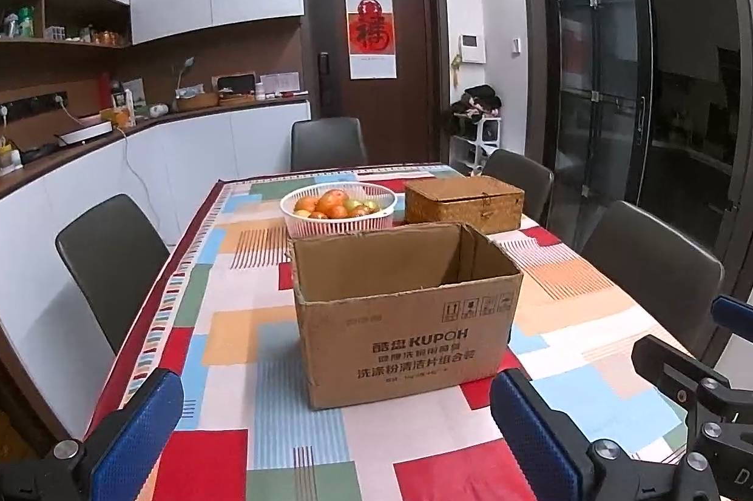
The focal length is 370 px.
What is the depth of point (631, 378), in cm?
37.3
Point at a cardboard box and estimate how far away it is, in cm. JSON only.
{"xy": [409, 308], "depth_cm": 34.3}
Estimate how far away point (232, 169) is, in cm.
210.2
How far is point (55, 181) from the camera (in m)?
0.944
